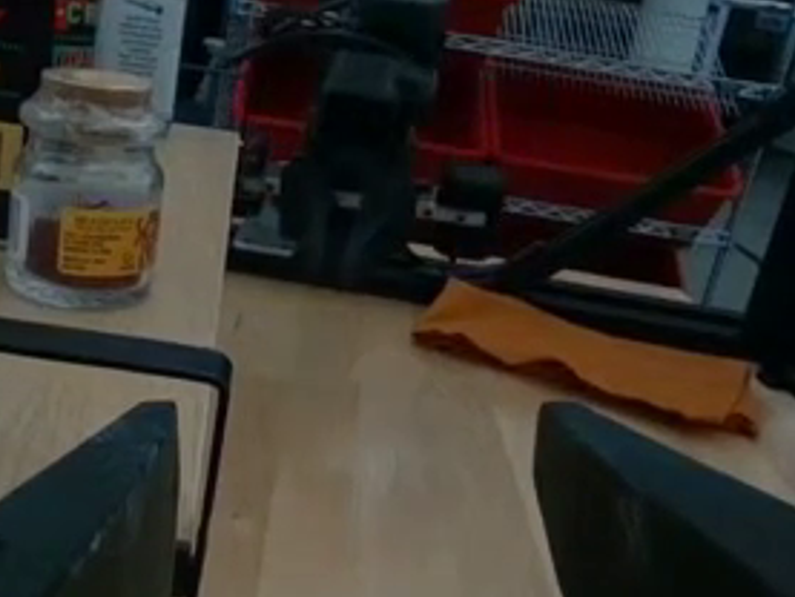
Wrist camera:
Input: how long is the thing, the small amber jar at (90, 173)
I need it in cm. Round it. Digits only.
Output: 6
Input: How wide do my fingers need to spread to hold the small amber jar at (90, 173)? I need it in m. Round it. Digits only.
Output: 0.04
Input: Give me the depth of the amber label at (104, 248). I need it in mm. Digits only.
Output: 248
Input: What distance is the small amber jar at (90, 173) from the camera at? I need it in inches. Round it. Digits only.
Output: 10
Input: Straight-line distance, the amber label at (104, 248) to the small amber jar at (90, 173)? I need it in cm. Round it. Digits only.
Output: 2
